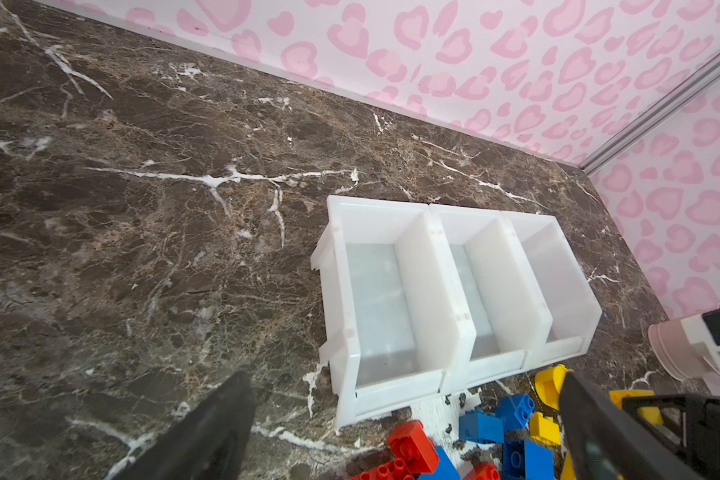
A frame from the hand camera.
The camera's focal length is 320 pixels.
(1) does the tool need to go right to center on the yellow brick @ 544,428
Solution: Yes
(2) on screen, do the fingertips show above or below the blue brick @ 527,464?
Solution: Above
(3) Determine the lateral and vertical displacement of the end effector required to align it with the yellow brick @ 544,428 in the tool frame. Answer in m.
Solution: Right 0.160 m, down 0.291 m
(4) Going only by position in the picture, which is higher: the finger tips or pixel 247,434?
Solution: The finger tips
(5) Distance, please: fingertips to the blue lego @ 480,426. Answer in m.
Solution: ~0.278 m
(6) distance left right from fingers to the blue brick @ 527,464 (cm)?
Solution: Right 12.1 cm
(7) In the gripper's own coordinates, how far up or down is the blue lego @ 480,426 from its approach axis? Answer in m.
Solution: Down 0.236 m
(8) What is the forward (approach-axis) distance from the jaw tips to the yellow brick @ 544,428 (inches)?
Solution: ~6.2 in
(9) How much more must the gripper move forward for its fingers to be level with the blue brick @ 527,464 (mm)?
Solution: ~112 mm
